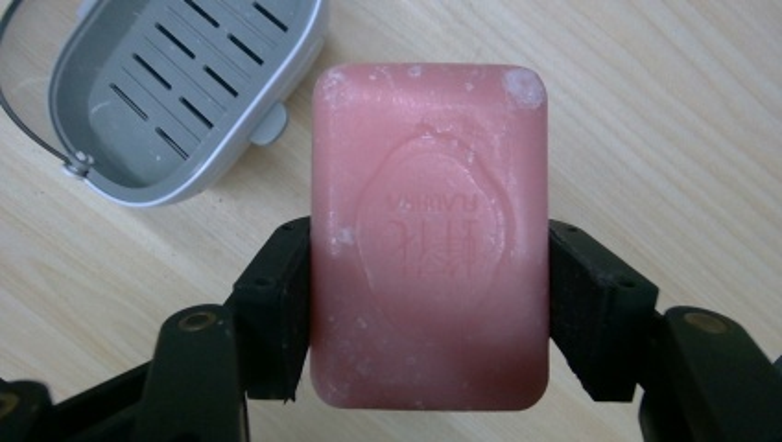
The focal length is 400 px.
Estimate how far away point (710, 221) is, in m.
0.21
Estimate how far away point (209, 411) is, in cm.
5.0
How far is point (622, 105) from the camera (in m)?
0.20
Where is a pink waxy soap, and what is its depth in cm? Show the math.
Pixel: (430, 212)
Edge pixels: (429, 65), (429, 407)
Size in pixels = 407 - 65 = 342 px
Actual size ≈ 7.2 cm
Distance = focal length * actual size / size in pixels = 400 * 7.2 / 342 = 8.4 cm
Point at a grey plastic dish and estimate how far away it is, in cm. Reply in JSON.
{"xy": [177, 70], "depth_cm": 16.7}
